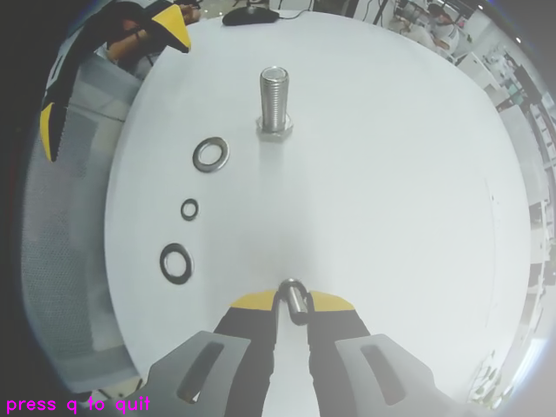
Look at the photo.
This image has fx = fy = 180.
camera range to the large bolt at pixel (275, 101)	11 cm.
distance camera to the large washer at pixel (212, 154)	15 cm.
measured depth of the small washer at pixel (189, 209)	14 cm.
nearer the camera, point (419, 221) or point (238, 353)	Point (238, 353).
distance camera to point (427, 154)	16 cm.
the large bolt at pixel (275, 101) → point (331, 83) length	12 cm.
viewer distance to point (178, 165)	15 cm.
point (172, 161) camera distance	15 cm.
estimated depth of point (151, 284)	13 cm.
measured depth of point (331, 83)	17 cm.
